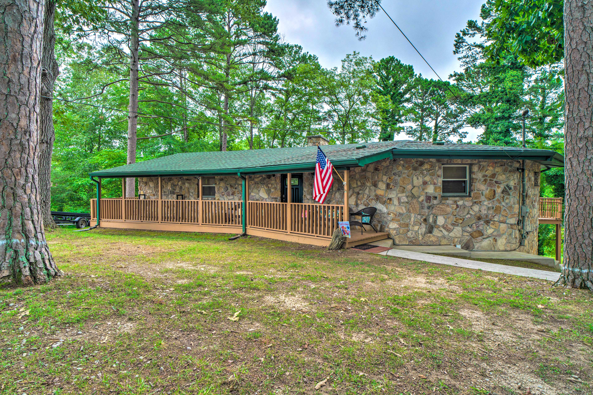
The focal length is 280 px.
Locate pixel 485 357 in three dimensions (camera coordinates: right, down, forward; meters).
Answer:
(1.59, 1.35, 2.37)

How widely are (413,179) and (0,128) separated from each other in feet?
26.5

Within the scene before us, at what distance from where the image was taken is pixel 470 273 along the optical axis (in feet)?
16.6

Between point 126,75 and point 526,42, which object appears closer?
point 526,42

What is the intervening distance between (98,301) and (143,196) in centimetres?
1032

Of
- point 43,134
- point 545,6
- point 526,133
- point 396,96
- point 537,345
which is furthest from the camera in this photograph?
point 396,96

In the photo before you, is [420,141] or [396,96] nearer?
[420,141]

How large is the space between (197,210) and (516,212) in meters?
10.2

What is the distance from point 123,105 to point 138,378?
76.9 ft

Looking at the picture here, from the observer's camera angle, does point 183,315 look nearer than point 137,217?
Yes

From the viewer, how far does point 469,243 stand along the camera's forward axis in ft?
25.3

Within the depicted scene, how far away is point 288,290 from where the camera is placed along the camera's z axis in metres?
3.97

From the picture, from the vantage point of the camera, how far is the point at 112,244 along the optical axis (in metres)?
7.53

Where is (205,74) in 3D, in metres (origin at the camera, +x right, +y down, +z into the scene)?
(-4.57, -6.18, 14.19)

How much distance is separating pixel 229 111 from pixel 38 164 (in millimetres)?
20659

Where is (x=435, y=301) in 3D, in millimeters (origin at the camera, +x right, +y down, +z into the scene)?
(1777, 1336, 3607)

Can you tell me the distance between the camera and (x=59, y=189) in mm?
18281

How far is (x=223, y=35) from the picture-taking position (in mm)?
13594

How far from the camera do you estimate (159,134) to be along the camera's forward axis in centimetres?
2233

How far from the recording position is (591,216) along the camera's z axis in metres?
3.86

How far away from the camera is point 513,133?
1953cm

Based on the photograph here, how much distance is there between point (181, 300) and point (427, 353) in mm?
2772

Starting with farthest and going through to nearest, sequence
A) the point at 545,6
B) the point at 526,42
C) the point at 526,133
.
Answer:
the point at 526,133 → the point at 526,42 → the point at 545,6
